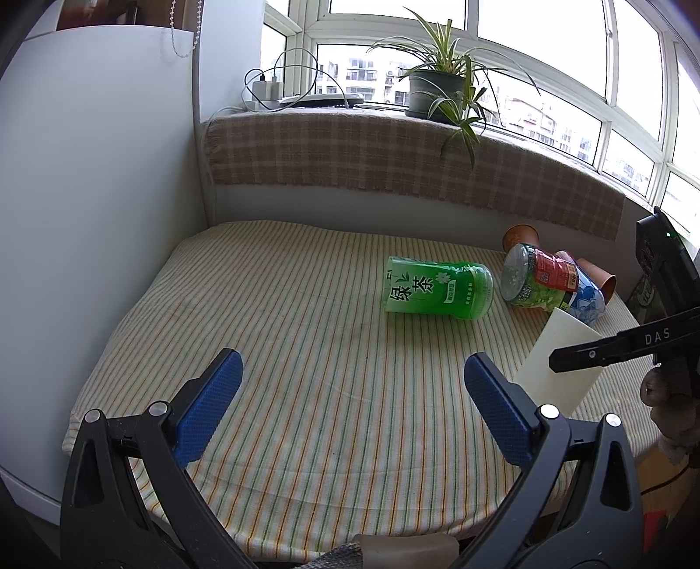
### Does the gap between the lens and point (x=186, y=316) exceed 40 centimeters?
No

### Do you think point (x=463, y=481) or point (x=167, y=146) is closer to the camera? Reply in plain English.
It's point (x=463, y=481).

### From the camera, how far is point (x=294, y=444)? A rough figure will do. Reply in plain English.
17 centimeters or so.

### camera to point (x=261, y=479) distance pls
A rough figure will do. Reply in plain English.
Estimated at 15 centimeters.

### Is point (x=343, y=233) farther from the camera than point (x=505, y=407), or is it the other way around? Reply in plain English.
Probably point (x=343, y=233).

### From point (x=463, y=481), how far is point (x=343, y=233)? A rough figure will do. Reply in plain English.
38 centimeters or so.

